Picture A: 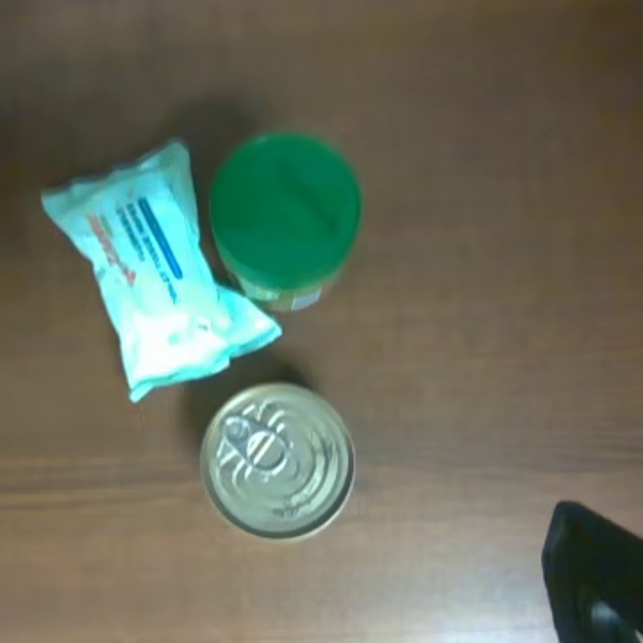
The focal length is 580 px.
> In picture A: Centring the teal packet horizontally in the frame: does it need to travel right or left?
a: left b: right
b
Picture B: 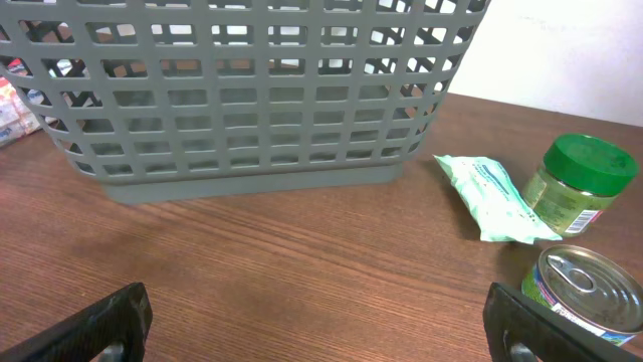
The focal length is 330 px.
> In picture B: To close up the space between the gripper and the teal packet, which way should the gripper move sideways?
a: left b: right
b
